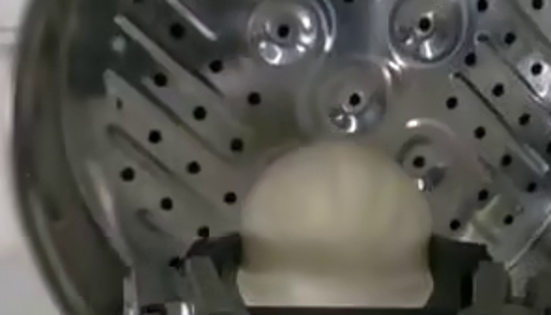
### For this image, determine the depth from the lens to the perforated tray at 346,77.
29.7 centimetres

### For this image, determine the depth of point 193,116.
29.1 centimetres

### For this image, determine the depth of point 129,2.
26.8 centimetres

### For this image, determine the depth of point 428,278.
23.0 centimetres

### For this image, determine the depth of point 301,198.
23.6 centimetres

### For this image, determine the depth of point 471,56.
30.5 centimetres

